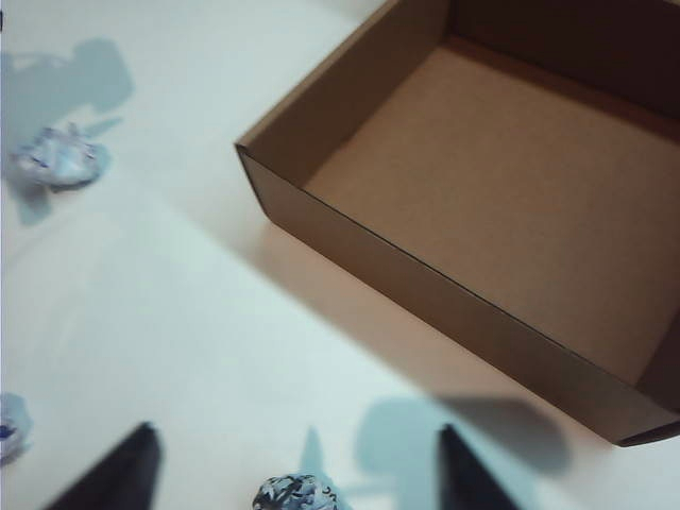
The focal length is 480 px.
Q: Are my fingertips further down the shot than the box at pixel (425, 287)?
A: yes
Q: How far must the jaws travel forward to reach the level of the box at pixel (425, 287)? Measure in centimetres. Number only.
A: 10.0
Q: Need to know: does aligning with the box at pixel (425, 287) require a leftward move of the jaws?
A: no
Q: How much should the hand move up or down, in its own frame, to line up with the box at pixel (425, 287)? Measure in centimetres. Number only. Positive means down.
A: 3.4
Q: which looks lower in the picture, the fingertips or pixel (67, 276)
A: the fingertips
